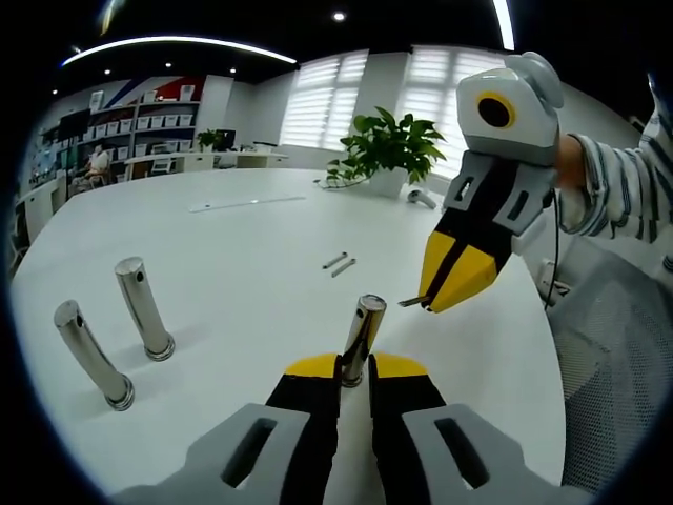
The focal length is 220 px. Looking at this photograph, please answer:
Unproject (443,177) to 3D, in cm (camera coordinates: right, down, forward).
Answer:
(100.0, -86.9, 216.8)

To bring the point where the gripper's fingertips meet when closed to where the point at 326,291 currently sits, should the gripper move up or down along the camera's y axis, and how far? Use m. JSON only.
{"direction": "up", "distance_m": 0.025}

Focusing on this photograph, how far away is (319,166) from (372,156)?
108.57 inches

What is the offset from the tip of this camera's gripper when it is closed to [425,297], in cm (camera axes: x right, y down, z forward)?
(4.2, -3.4, 1.4)

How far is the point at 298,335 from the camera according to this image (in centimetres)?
15.3

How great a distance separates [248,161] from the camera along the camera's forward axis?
10.126 feet

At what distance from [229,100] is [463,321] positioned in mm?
5774

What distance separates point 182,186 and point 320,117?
3.290 meters

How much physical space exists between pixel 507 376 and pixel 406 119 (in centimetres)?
89.6

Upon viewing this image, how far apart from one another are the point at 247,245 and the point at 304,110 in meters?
3.949

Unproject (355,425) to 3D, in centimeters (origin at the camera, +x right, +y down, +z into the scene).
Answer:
(0.2, 9.3, 9.7)

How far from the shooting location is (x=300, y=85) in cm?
315.4

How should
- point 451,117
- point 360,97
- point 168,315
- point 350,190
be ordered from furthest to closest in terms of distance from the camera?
point 360,97 → point 451,117 → point 350,190 → point 168,315

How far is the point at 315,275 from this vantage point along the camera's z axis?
9.14 inches

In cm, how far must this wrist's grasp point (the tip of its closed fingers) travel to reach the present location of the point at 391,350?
5.1

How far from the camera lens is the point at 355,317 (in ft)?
0.338

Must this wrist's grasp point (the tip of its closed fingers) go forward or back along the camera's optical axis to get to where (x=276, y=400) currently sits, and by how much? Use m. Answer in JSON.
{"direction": "back", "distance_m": 0.051}

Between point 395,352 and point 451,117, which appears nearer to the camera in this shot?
point 395,352

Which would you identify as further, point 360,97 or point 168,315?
point 360,97

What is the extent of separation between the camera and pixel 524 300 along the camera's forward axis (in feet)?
0.922

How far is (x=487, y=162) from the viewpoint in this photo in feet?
0.453

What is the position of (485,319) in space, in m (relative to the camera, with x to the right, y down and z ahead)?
(0.154, 0.072, 0.215)

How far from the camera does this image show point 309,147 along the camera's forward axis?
3.265m

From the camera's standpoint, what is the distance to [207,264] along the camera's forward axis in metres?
0.200

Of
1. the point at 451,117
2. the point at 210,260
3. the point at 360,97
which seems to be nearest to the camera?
the point at 210,260

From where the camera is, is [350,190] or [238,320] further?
[350,190]

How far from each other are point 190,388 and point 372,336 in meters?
0.113
